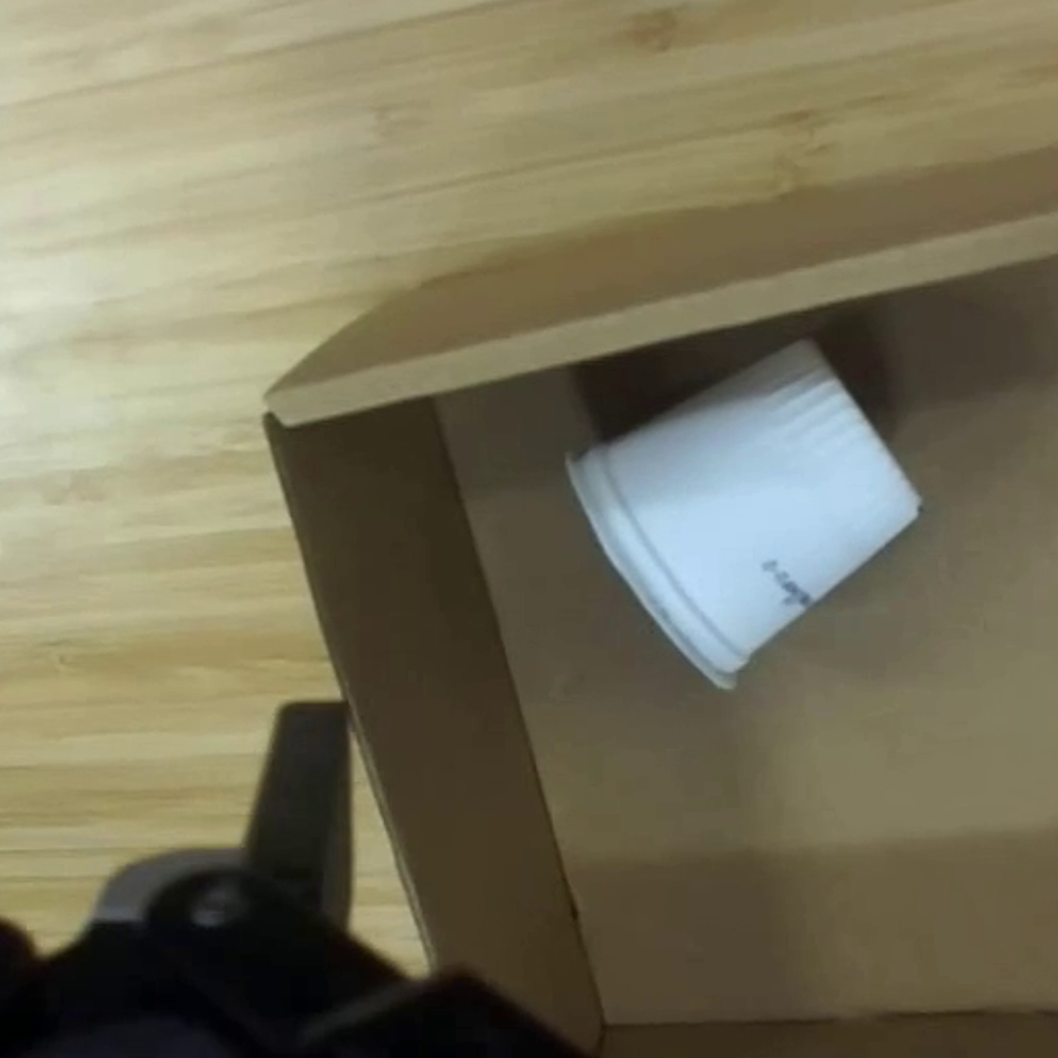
How wide do my fingers need to spread to hold the white paper cup? Use cm.
about 4.7 cm

which is nearer, the white paper cup or the cardboard box
the white paper cup

